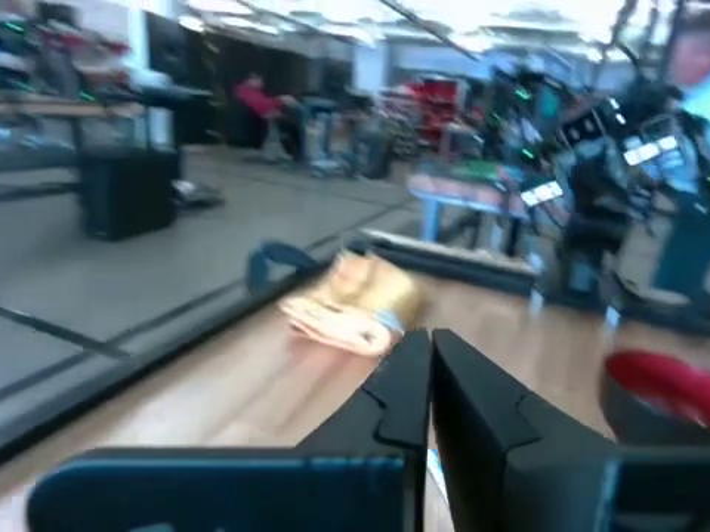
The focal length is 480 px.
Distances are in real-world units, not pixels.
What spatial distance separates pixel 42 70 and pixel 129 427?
12.258 ft

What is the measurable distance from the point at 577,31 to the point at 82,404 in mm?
4854

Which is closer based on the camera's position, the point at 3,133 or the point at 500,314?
the point at 500,314

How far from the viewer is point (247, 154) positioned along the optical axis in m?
5.808

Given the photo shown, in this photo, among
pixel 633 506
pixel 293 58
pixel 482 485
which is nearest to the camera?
pixel 633 506

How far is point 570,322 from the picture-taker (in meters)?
0.637

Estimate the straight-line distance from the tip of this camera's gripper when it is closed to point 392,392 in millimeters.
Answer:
38

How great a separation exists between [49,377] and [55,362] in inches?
4.40

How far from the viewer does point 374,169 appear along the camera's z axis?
5.717 m

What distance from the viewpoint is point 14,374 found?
1.906m

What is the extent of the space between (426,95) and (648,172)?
196.65 inches

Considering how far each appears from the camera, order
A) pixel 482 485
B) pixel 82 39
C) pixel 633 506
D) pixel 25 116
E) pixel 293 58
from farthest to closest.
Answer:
pixel 293 58 > pixel 82 39 > pixel 25 116 > pixel 482 485 > pixel 633 506

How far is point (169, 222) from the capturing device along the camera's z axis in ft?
12.518

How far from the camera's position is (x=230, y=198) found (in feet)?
16.064

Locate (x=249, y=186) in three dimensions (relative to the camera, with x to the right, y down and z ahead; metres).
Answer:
(-1.160, -0.875, 5.421)

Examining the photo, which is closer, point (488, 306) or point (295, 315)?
point (295, 315)

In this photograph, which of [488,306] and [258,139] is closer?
[488,306]

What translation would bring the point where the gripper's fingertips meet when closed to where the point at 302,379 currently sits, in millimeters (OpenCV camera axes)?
(-68, 87, 351)

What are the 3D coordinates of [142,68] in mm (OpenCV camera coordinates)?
(-1696, -1585, 3981)

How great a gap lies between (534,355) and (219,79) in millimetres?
4736

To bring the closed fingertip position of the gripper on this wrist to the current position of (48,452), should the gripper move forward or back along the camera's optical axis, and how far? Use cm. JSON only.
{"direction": "forward", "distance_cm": 24.0}

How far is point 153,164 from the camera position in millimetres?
3542

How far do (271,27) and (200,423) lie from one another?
5533mm

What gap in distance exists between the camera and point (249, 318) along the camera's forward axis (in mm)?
566

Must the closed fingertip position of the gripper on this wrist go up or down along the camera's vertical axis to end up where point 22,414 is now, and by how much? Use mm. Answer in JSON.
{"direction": "down", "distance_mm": 88}

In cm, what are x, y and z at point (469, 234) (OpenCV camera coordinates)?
(51.4, -14.2, 211.3)

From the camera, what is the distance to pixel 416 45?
5.006 m
